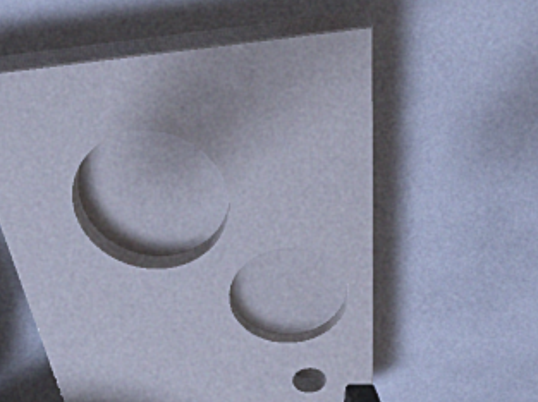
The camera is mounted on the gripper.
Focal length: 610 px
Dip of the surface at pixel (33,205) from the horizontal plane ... 0 deg
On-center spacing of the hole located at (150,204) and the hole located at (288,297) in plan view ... 5.0 centimeters
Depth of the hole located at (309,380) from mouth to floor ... 0.7 centimeters
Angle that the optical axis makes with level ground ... 61 deg
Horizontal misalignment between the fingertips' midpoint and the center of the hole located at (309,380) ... 5.5 centimeters
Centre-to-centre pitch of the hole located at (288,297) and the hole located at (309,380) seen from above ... 3.5 centimeters
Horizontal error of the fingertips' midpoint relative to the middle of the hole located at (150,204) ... 2.7 centimeters
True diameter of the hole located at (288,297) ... 3.6 centimeters
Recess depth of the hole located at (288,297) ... 0.4 centimeters
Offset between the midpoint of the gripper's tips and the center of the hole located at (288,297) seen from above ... 3.0 centimeters
